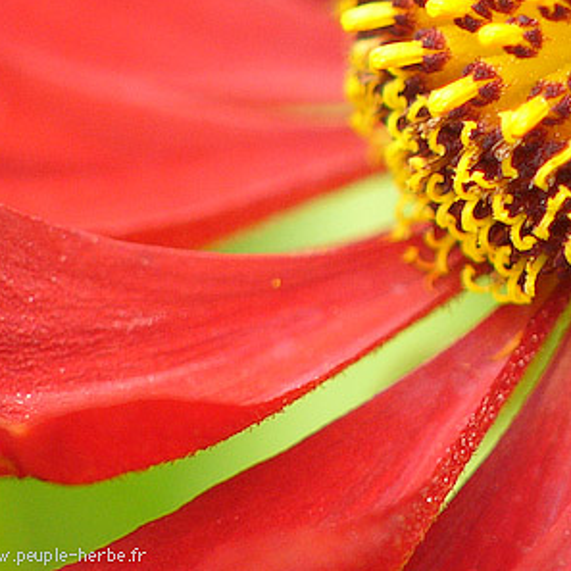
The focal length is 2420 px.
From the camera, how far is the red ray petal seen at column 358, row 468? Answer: I'd estimate 6.1 cm.
